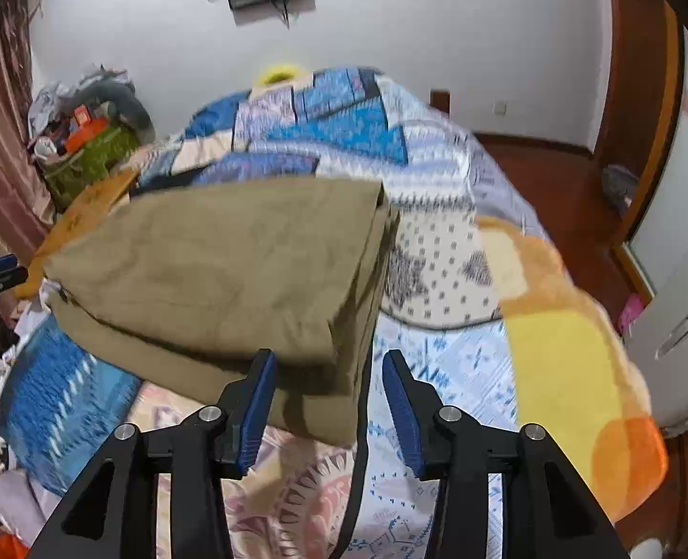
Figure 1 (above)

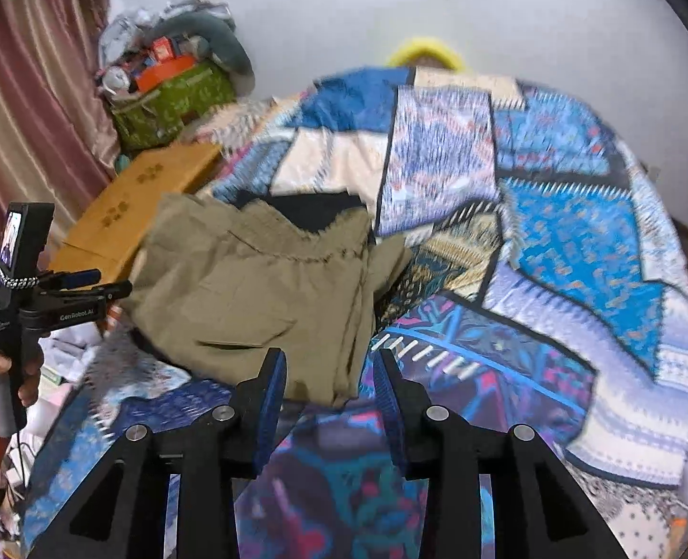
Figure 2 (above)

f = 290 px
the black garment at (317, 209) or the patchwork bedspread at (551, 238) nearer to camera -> Looks like the patchwork bedspread.
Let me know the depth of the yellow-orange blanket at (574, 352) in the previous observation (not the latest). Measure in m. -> The depth is 0.189 m.
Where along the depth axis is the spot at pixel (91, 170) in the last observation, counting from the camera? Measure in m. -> 1.024 m, roughly.
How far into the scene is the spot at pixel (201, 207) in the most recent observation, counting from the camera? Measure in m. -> 0.356 m from the camera.
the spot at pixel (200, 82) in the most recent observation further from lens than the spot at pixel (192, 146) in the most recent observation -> Yes
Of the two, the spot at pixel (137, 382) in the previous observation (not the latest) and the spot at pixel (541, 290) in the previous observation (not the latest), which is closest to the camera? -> It's the spot at pixel (137, 382) in the previous observation (not the latest).
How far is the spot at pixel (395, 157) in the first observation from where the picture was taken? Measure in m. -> Roughly 0.484 m from the viewpoint.
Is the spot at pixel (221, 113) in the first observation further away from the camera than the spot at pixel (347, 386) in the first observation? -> Yes
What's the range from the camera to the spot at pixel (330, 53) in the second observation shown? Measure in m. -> Depth: 1.063 m.
